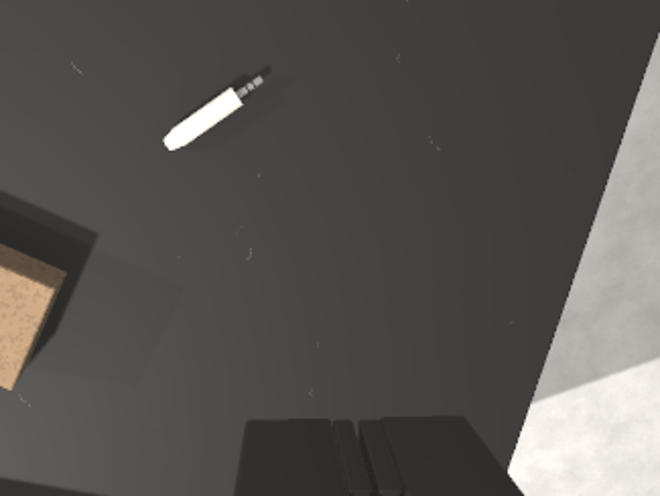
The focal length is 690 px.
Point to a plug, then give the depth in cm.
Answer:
(208, 116), 31.3 cm

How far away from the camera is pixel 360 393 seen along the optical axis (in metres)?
0.373

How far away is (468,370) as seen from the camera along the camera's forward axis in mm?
378

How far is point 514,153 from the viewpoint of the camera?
1.151 ft

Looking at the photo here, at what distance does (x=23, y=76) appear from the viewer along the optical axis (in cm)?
30.3

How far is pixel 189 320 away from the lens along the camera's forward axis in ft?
1.140

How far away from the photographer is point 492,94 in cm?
34.1

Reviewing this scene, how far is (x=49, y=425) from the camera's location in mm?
351
